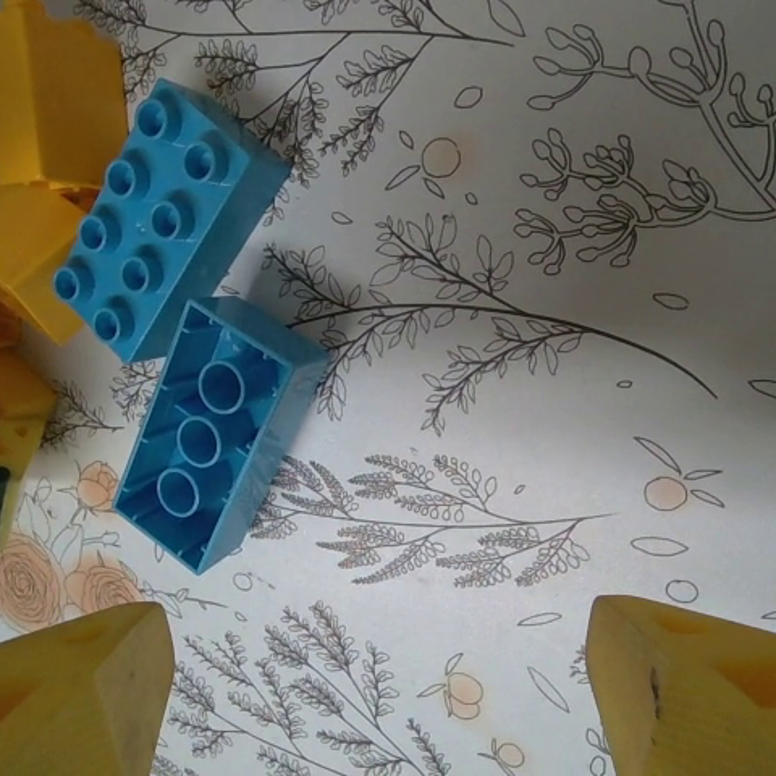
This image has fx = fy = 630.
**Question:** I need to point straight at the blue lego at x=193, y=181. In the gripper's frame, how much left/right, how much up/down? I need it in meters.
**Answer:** Left 0.041 m, then up 0.054 m

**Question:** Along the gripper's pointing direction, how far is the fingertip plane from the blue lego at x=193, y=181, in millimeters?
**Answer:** 79 mm

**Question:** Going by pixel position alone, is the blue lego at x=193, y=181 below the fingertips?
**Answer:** No

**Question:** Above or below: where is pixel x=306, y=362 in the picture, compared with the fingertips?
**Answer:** Above

